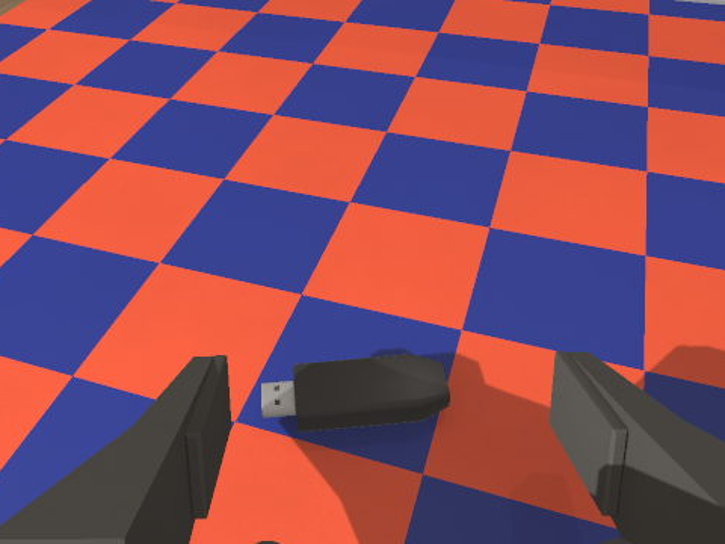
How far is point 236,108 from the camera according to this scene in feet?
0.80

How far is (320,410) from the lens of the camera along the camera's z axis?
14.0cm

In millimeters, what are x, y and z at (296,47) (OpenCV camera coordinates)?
(-26, -89, 278)

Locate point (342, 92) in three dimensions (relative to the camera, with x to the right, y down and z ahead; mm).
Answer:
(-7, -64, 250)

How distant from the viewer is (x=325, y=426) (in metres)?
0.14

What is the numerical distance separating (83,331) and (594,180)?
14.8 cm

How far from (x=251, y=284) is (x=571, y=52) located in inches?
6.66

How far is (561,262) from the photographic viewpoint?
184 mm

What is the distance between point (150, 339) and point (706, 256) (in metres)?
0.14

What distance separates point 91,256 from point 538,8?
0.719ft

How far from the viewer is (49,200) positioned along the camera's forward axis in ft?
0.66

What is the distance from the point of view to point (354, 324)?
167mm

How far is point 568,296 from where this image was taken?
174 mm

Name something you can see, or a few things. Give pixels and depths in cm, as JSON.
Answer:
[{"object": "plug", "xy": [358, 392], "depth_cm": 14.3}]

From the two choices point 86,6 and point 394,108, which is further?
point 86,6

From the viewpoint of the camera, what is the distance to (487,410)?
0.15 metres

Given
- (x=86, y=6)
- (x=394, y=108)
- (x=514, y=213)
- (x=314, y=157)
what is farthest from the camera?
(x=86, y=6)
